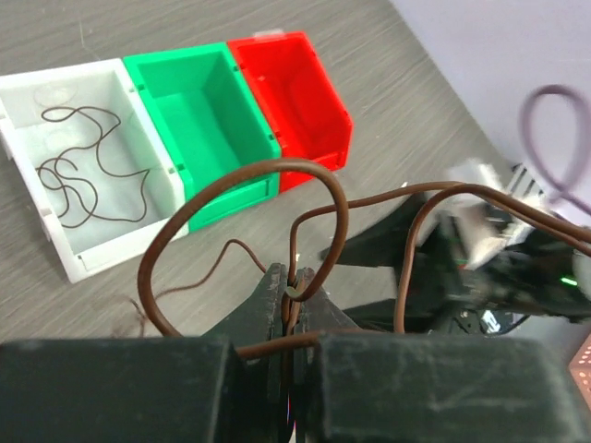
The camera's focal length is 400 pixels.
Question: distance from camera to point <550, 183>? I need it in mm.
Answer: 810

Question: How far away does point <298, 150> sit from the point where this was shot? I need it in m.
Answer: 0.559

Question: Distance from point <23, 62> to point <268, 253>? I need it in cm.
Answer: 33.8

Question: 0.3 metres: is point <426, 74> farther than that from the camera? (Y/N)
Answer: Y

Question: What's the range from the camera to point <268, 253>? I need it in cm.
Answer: 49.6

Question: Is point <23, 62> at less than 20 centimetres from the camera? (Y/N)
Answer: N

